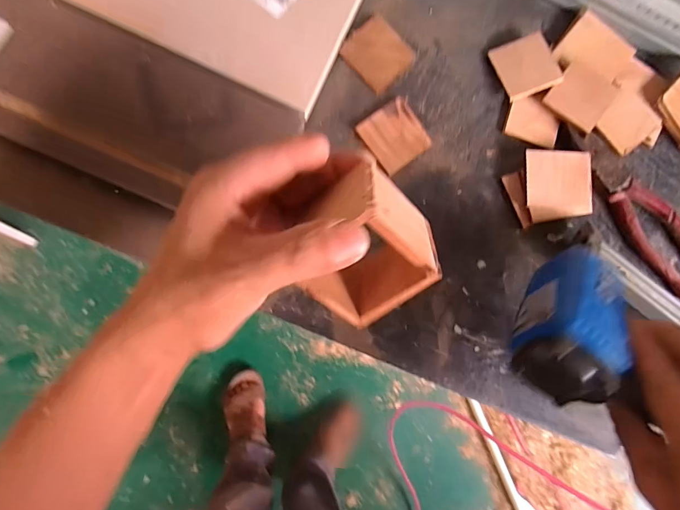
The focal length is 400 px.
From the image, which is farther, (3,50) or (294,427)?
(294,427)

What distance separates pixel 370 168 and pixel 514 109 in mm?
221

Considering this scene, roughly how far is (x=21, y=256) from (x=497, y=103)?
1.21 m

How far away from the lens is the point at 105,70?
313 mm

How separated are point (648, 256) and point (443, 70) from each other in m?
0.26

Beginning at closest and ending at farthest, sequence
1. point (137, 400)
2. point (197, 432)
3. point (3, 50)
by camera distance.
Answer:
point (137, 400)
point (3, 50)
point (197, 432)

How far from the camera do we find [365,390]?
3.746ft

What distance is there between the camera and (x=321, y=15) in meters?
0.34

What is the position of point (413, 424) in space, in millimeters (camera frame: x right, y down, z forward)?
(216, 499, 1154)

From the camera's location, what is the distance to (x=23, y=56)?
1.006 feet

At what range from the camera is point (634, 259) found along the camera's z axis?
36.7 cm

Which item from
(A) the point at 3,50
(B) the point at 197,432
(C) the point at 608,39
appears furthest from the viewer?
(B) the point at 197,432

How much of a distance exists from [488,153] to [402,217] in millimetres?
193

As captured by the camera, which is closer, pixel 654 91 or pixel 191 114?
pixel 191 114

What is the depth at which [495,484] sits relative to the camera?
115.0 centimetres

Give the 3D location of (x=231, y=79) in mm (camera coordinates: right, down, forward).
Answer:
(-87, -141, 323)

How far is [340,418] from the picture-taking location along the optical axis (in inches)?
43.41

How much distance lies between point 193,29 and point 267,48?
58 millimetres

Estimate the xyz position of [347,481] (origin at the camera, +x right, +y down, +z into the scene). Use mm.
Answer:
(23, 646, 1119)

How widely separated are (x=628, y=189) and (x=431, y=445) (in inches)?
39.76

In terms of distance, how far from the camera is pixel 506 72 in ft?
1.18

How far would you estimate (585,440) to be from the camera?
0.35 metres
